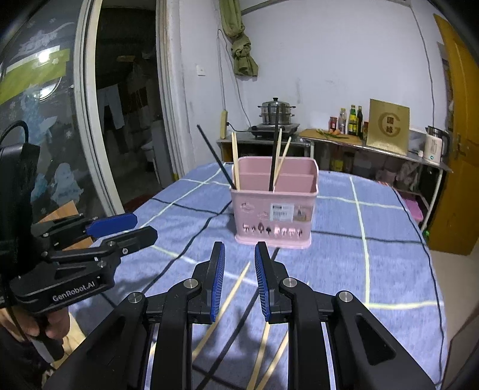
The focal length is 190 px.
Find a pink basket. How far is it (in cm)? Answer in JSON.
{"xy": [278, 217], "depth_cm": 30.2}
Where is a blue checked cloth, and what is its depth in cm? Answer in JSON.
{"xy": [366, 249], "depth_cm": 27.6}
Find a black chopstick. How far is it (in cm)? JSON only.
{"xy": [233, 187], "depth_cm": 31.0}
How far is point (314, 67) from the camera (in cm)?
116.4
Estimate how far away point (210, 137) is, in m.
1.378
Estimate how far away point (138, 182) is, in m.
2.696
